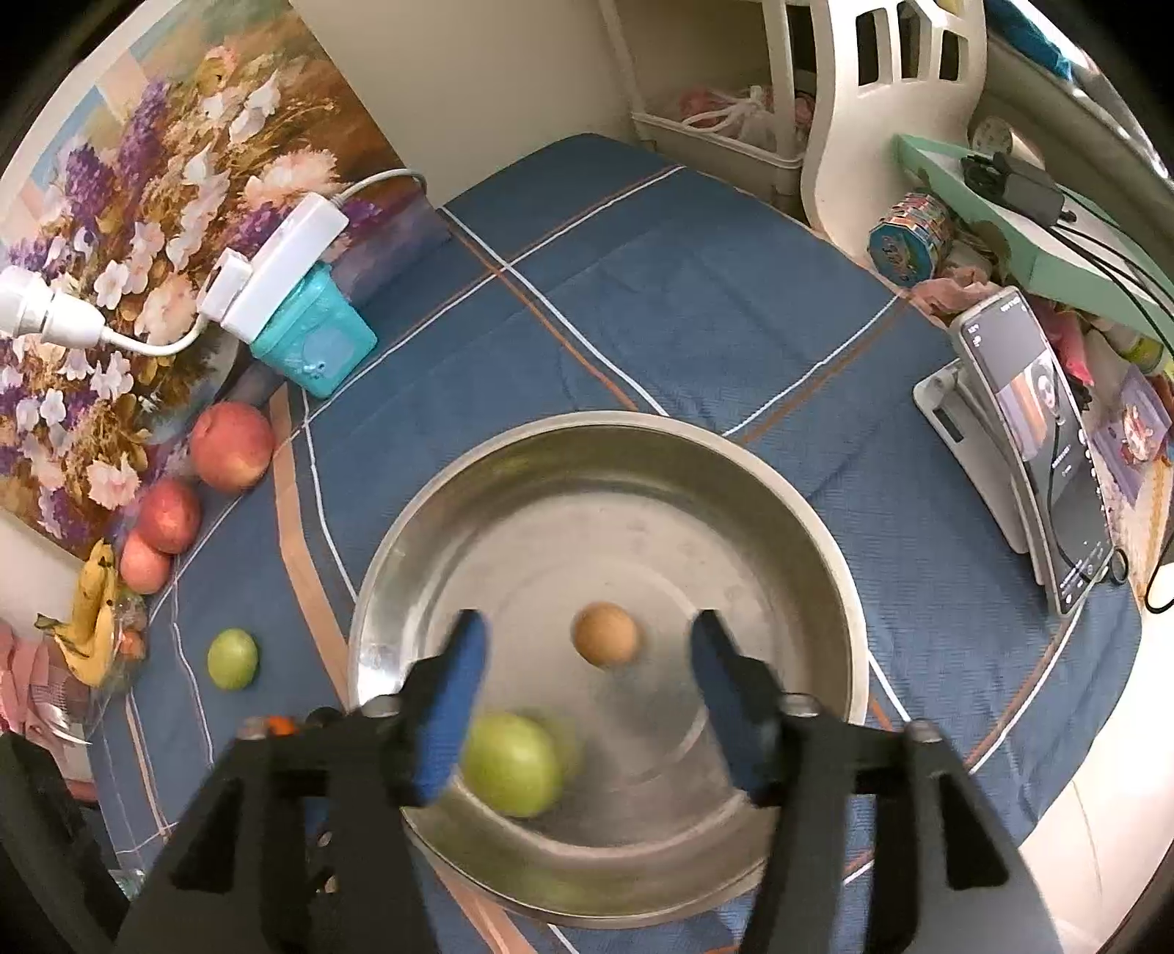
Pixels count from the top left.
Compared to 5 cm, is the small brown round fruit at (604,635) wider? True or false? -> False.
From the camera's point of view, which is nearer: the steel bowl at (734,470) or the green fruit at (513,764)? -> green fruit
